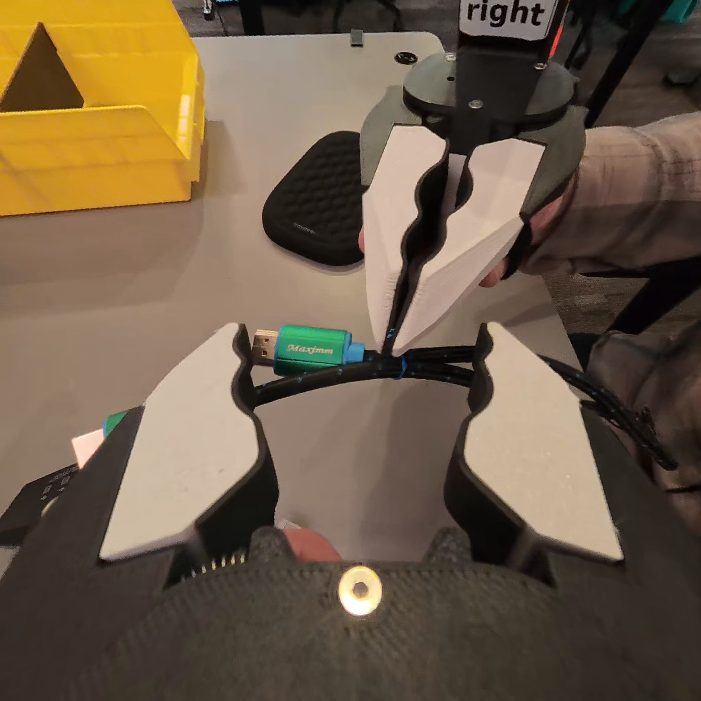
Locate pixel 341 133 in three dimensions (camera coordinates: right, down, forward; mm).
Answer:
(-8, -254, 407)

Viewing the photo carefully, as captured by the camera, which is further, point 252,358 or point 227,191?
point 227,191

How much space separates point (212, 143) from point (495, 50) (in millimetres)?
371

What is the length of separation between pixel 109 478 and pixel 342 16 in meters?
2.826

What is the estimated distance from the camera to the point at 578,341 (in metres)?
0.394

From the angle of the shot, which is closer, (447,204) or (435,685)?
(435,685)

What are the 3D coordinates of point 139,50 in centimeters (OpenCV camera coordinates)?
(-24.1, -34.7, 41.0)

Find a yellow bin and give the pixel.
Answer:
(61,106)

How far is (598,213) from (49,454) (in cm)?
43.6

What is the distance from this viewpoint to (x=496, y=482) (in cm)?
6.7

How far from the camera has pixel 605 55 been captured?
1918 millimetres

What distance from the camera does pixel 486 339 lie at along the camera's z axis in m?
0.110

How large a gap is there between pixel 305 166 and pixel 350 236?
11.0 centimetres

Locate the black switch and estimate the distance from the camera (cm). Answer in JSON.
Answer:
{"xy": [33, 505], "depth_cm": 22.5}

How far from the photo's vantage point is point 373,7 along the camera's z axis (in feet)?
6.992

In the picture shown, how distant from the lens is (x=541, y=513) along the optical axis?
2.42 inches

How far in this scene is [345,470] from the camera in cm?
26.4

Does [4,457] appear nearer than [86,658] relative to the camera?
No

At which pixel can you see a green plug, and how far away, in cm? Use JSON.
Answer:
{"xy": [312, 350], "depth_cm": 12.3}

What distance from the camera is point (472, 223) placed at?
0.117 metres
